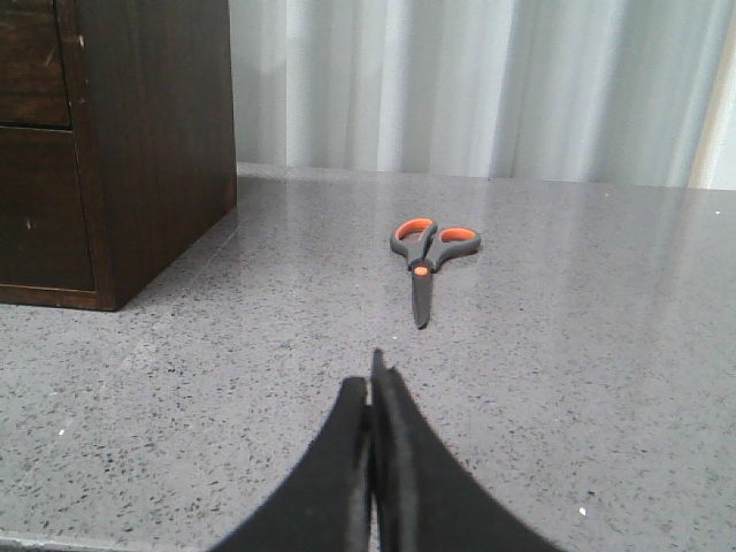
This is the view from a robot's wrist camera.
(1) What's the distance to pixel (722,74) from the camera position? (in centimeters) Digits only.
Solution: 71.8
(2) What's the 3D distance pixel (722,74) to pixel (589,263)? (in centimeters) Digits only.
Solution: 42.1
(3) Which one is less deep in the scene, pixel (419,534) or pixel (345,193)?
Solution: pixel (419,534)
